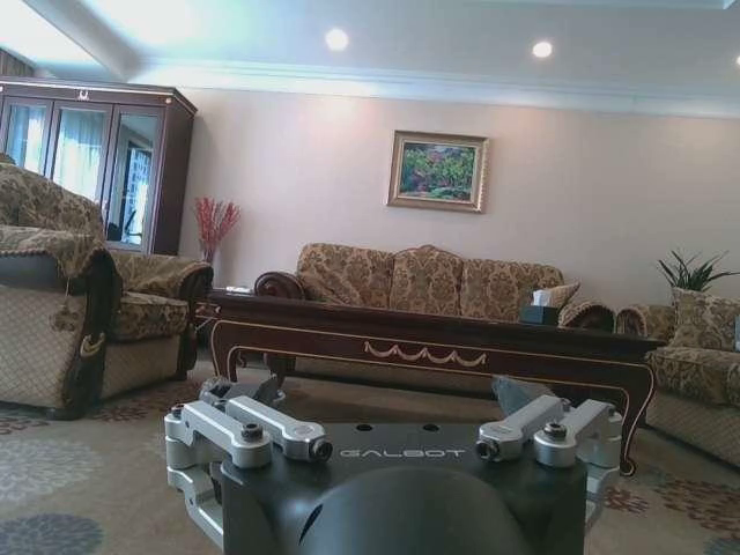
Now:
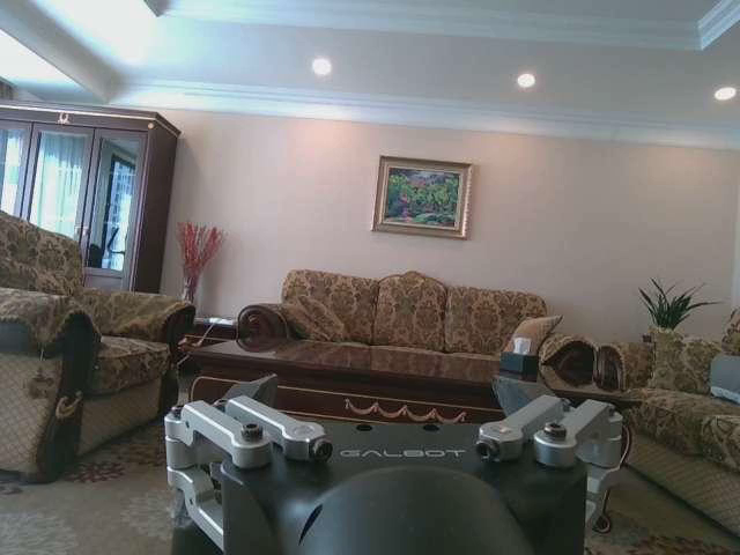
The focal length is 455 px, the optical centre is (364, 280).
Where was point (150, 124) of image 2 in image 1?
[168, 99]
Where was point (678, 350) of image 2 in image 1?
[701, 309]
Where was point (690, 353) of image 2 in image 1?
[714, 311]
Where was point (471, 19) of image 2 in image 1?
out of view
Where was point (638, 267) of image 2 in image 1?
[658, 240]
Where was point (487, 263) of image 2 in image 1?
[503, 236]
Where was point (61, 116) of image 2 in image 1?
[81, 92]
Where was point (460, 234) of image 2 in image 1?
[476, 207]
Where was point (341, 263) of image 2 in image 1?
[356, 237]
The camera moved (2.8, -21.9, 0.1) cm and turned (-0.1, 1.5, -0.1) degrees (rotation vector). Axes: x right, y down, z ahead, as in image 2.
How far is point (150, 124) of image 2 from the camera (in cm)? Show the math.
Match in image 1: (168, 99)
Lens distortion: small
With the camera's turn undone = (168, 99) rotated by (0.1, -1.5, 0.1) degrees = (154, 96)
Shift in y = 96 - 124 = -28 px
Pixels from centre = 96 - 280 = -184 px
Depth = (focal length * move down - pixels from centre * move ahead) / shift = (455 * (-21.9) - (-184) * 0.1) / (-28) = (-9964.5 - (-18.4)) / (-28) = -9946.1 / (-28) = 355.2 cm
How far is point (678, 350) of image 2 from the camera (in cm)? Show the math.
Match in image 1: (701, 309)
Lens distortion: small
With the camera's turn undone = (701, 309) rotated by (0.1, -1.5, 0.1) degrees = (683, 308)
Shift in y = 308 - 350 = -42 px
Pixels from centre = 308 - 280 = 28 px
Depth = (focal length * move down - pixels from centre * move ahead) / shift = (455 * (-21.9) - 28 * 0.1) / (-42) = (-9964.5 - 2.8) / (-42) = -9967.3 / (-42) = 237.3 cm
